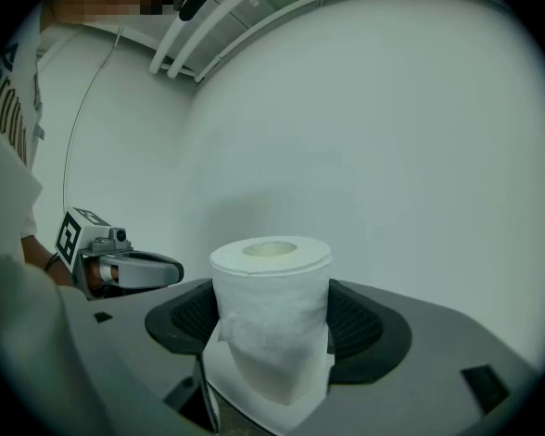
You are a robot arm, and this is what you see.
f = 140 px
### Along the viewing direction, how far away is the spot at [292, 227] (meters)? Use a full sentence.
The spot at [292, 227] lies at roughly 0.351 m from the camera.

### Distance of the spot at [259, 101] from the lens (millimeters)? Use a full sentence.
The depth of the spot at [259, 101] is 453 mm.

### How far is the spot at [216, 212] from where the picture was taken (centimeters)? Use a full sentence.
The camera is separated from the spot at [216, 212] by 54.5 cm.

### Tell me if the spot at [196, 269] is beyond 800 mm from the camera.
no

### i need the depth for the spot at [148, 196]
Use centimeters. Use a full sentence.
Looking through the camera, the spot at [148, 196] is about 80.5 cm away.

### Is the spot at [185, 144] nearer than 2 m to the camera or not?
yes

